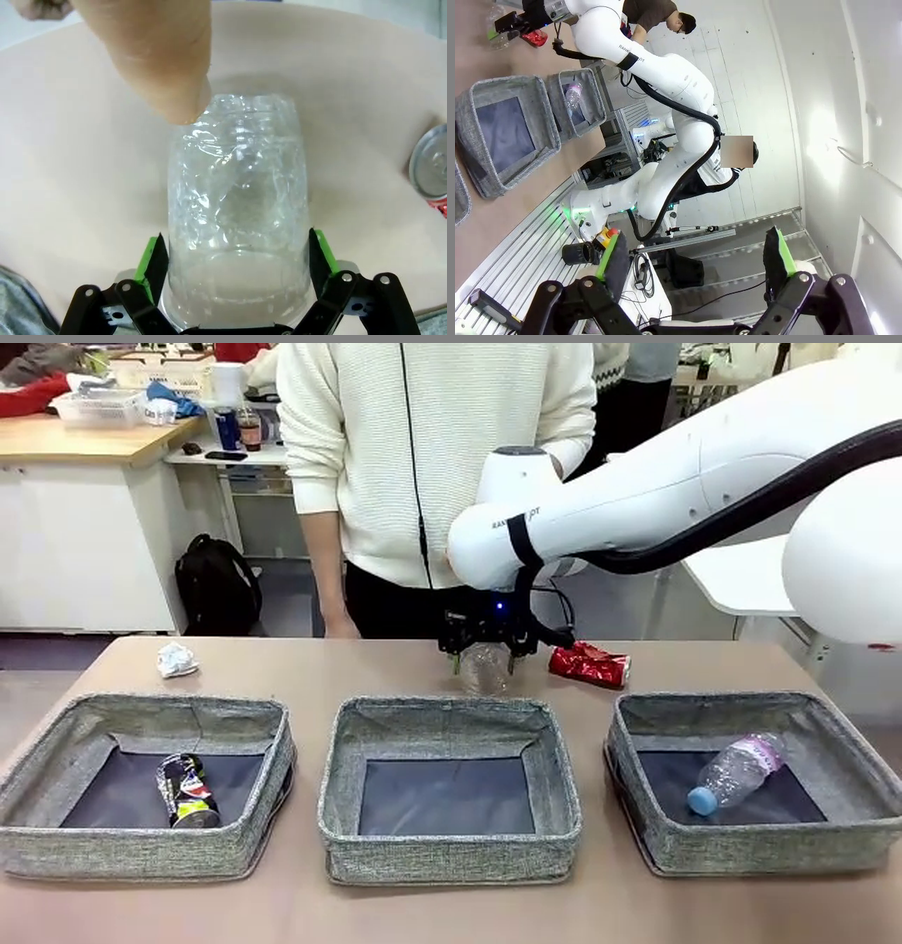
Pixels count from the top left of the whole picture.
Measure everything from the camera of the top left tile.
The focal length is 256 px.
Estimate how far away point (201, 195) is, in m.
0.152
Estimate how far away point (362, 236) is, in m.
0.164
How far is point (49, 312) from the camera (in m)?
0.268
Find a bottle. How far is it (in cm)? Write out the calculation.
Position in the image: (237, 202)
Edge pixels: (168, 210), (309, 212)
Size in the image = sqrt((309 - 168)^2 + (212 - 210)^2) = 141 px
True size: about 8.8 cm
Distance = focal length * true size / size in the image = 256 * 8.8 / 141 = 16.0 cm
